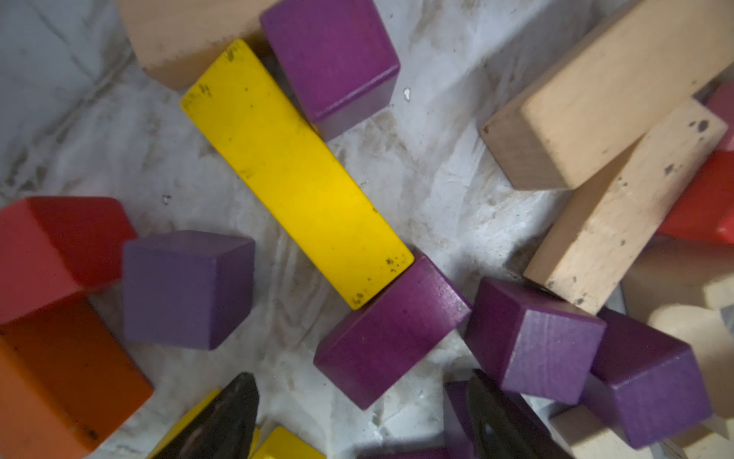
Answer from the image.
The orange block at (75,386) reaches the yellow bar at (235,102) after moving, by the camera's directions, 6 cm to the right, 9 cm up and 1 cm back.
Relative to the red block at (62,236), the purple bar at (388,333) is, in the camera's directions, 10 cm to the right, 3 cm down and 2 cm forward.
